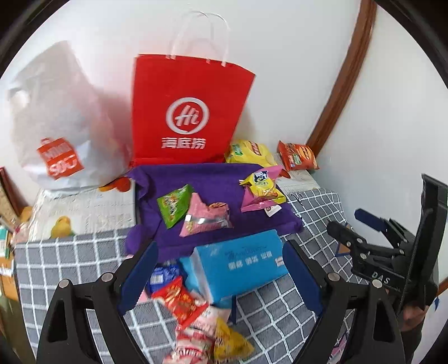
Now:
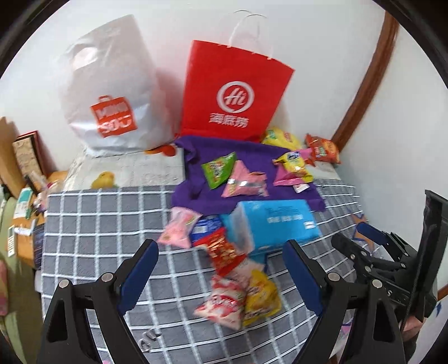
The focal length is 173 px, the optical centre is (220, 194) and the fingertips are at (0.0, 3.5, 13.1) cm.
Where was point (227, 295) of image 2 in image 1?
[192, 347]
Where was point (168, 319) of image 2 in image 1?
out of view
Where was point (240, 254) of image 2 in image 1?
[201, 304]
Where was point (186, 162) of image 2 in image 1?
[138, 201]
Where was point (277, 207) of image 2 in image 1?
[240, 248]
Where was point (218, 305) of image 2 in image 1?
[184, 356]
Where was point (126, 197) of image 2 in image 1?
[82, 247]
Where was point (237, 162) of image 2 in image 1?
[193, 195]
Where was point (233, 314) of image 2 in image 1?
[201, 362]
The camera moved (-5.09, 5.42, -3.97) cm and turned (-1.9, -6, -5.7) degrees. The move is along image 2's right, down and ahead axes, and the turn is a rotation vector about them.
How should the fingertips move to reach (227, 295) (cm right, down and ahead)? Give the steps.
In image 1: (192, 347)
Lens distortion: too large to triangulate
Estimated depth ≈ 21.3 cm
Right of the camera ≈ 1.0 cm
Down from the camera ≈ 14.2 cm
Offset = (right, down, depth) − fingertips = (1.0, 14.2, 21.3) − (0.0, 3.5, 13.1) = (1.0, 10.7, 8.2) cm
Between the fingers? no
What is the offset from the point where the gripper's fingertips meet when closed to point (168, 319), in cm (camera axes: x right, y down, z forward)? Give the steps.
In image 1: out of view, so can't triangulate
Estimated depth ≈ 18.6 cm
Right of the camera ≈ -7.3 cm
Down from the camera ≈ 17.3 cm
Offset = (right, down, depth) − fingertips = (-7.3, 17.3, 18.6) − (0.0, 3.5, 13.1) = (-7.3, 13.8, 5.5) cm
Between the fingers? no
